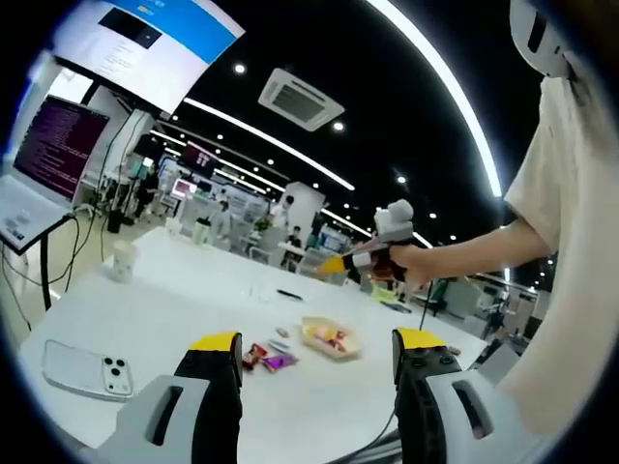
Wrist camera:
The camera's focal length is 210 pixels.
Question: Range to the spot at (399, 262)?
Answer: 0.35 meters

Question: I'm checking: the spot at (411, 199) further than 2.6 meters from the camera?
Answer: Yes

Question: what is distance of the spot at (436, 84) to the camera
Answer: 1.41 meters

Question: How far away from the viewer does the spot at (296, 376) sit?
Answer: 0.34 meters

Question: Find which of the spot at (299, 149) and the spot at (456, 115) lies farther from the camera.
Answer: The spot at (299, 149)

